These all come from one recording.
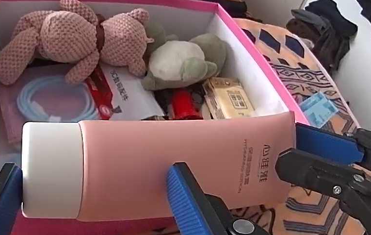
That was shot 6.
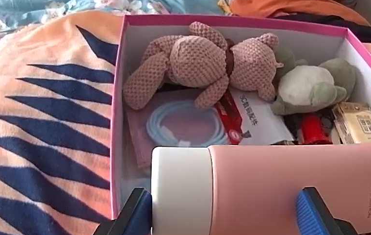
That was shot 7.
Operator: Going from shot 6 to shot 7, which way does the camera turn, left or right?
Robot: left
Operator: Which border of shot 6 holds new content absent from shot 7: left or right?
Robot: right
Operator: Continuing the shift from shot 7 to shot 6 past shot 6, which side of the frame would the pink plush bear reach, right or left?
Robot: left
